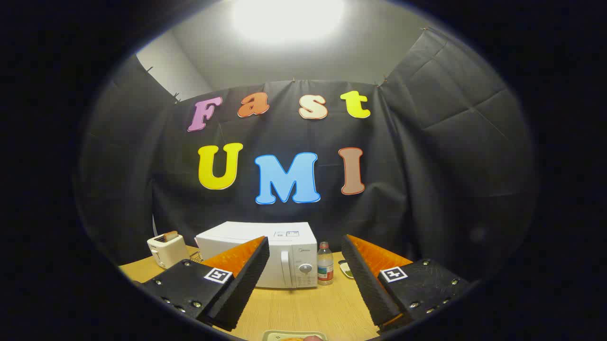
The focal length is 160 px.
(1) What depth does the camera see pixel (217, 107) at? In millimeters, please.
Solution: approx. 888 mm
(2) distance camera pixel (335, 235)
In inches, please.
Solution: approx. 30.9 in
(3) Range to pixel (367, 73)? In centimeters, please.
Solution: approx. 165.3 cm
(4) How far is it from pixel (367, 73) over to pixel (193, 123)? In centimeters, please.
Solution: approx. 229.4 cm
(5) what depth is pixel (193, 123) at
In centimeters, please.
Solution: approx. 84.8 cm
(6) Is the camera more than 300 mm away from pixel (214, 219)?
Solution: yes
